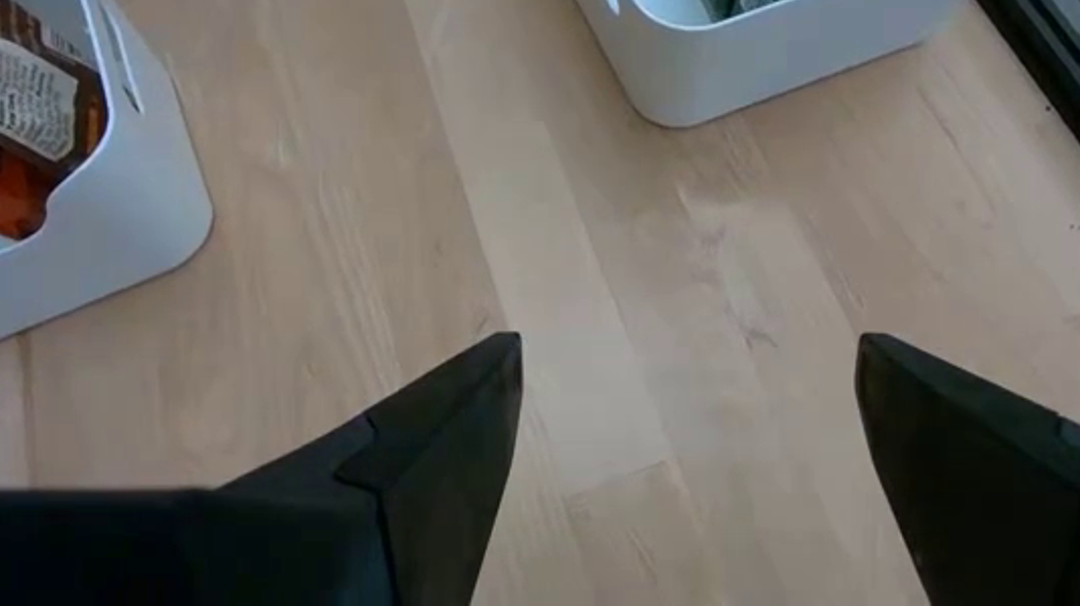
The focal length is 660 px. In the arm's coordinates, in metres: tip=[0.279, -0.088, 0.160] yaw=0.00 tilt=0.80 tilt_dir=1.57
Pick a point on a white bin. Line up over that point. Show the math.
White bin: pixel (698, 67)
Where the gripper would land: (655, 470)
Gap right in the picture ≈ 0.017 m
Gap up in the picture ≈ 0.151 m
Picture right, in the arm's axes = (cos(yaw), sin(yaw)) = (cos(0.00), sin(0.00)) = (1.000, 0.000)
Picture up, in the arm's axes = (-sin(yaw), cos(yaw)) = (0.000, 1.000)
Move = gap right * picture right + gap up * picture up = 0.017 * (1.000, 0.000) + 0.151 * (0.000, 1.000) = (0.017, 0.151) m
New position = tip + move = (0.279, -0.088) + (0.017, 0.151) = (0.296, 0.063) m
Length of the move = sqrt(0.017^2 + 0.151^2) = 0.152 m
Lined up before the move (within 0.02 m)? 0.152 >= 0.02, so no
